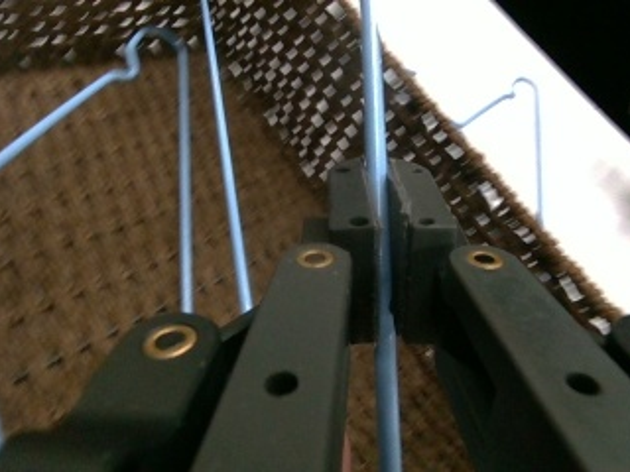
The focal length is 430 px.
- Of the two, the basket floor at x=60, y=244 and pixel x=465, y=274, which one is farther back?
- The basket floor at x=60, y=244.
